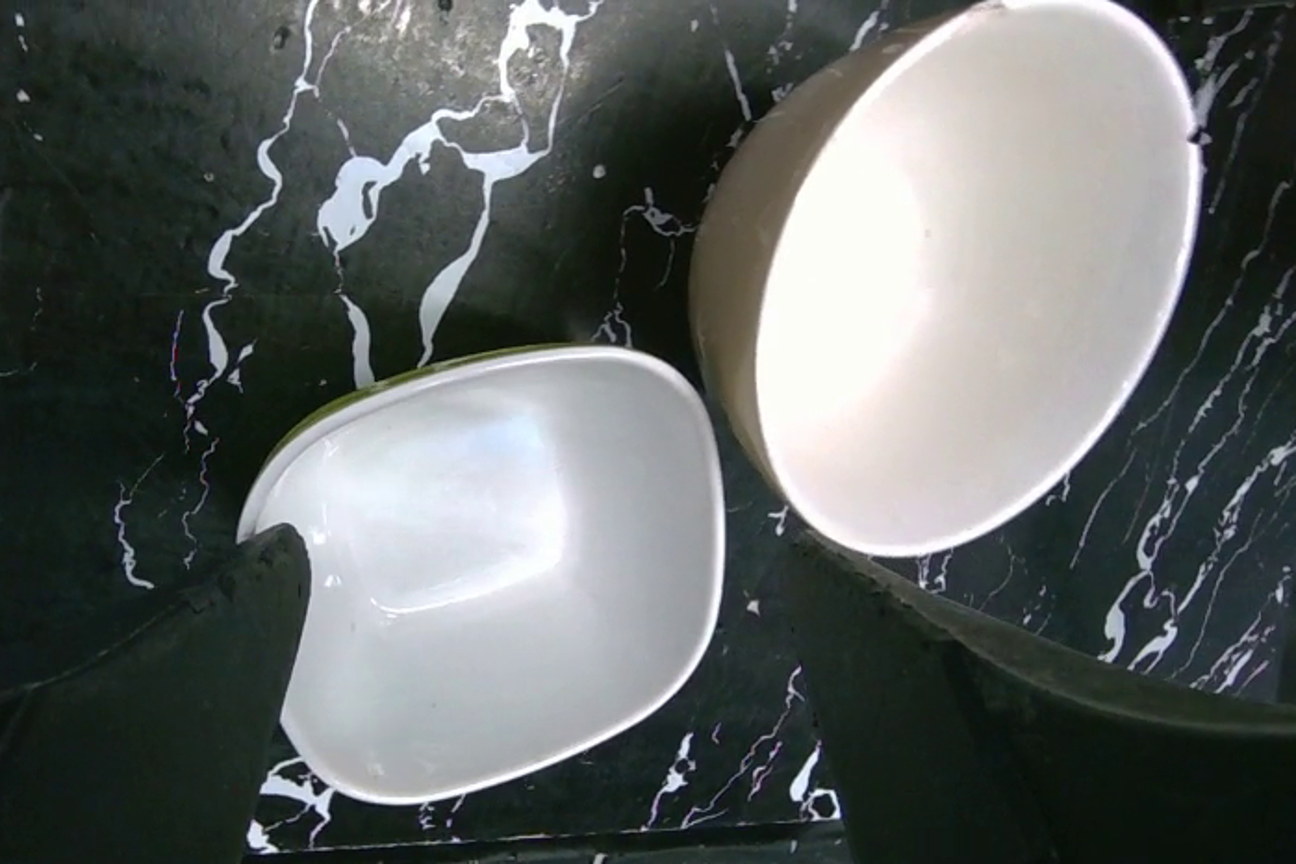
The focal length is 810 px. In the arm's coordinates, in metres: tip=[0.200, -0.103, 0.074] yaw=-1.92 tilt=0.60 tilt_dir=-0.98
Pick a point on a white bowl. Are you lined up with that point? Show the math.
White bowl: at (944, 238)
Spot straight below the gripper: (467, 445)
Offset right in the picture ≈ 0.132 m
Offset up in the picture ≈ 0.043 m
Picture right, in the arm's axes = (cos(yaw), sin(yaw)) = (cos(-1.92), sin(-1.92)) = (-0.342, -0.940)
Picture up, in the arm's axes = (-sin(yaw), cos(yaw)) = (0.940, -0.342)
Move = offset right * picture right + offset up * picture up = 0.132 * (-0.342, -0.940) + 0.043 * (0.940, -0.342) = (-0.005, -0.139) m
New position = tip + move = (0.200, -0.103) + (-0.005, -0.139) = (0.195, -0.242) m
Distance to move = sqrt((-0.005)^2 + (-0.139)^2) = 0.139 m
Lined up (within 0.02 m)? 0.139 >= 0.02, so no
